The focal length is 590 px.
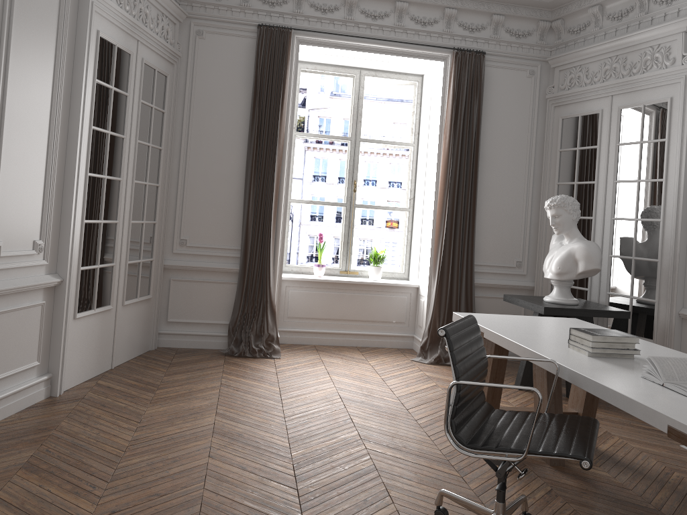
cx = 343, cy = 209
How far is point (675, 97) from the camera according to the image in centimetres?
484

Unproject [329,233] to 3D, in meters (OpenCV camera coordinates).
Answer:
(-0.23, 0.39, 9.44)

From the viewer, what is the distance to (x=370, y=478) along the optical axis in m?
3.05

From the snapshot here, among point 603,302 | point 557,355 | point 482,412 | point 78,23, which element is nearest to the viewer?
point 482,412

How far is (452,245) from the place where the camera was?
234 inches

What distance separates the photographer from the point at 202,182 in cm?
567

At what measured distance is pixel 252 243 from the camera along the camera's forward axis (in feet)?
18.5

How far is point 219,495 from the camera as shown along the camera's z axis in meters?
2.75

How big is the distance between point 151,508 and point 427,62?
4955 millimetres

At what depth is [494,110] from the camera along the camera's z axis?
6139mm

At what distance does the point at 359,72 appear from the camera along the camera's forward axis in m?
6.59

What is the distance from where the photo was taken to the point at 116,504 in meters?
2.59

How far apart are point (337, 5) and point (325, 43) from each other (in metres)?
0.39

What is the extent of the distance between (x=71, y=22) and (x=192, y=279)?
2.58m

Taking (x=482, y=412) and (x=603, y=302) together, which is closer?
(x=482, y=412)

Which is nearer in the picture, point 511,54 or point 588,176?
point 588,176

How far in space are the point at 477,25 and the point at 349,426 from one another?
4.20m

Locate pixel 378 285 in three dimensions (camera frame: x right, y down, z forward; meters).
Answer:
(0.37, 0.81, 6.29)

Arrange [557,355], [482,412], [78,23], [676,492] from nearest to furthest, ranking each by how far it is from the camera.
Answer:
[482,412] → [557,355] → [676,492] → [78,23]

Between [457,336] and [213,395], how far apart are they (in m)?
2.45

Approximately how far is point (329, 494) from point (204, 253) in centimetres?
322

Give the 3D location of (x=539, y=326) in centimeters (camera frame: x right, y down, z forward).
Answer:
(120, 72, 363)

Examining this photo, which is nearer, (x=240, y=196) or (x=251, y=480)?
(x=251, y=480)
